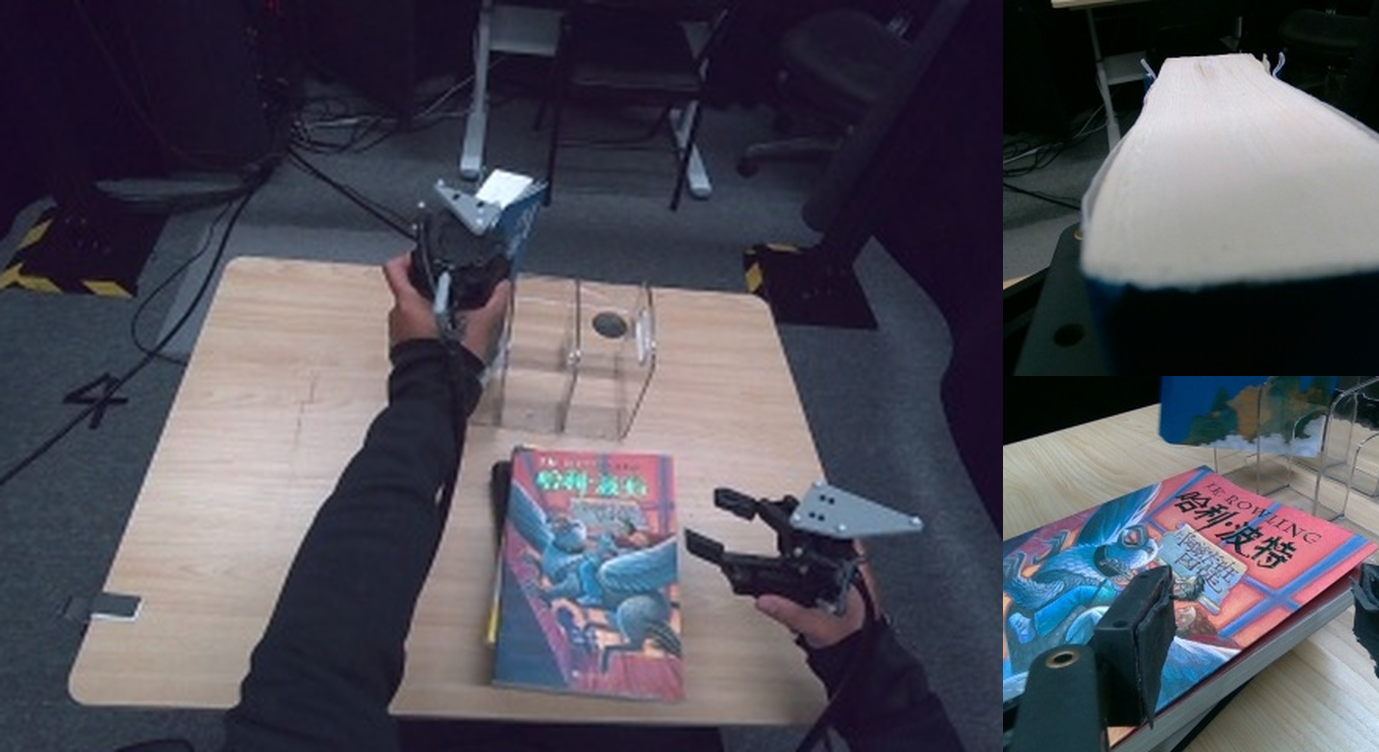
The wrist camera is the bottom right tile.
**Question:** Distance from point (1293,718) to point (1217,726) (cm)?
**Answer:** Around 4.5 cm.

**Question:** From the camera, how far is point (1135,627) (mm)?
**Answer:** 71 mm from the camera.

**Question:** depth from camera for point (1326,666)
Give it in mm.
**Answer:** Maybe 212 mm.

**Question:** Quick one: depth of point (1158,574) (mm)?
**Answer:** Roughly 95 mm.

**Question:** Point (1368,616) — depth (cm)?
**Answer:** Depth: 8.4 cm.

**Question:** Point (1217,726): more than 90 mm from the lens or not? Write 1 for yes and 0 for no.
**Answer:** 1

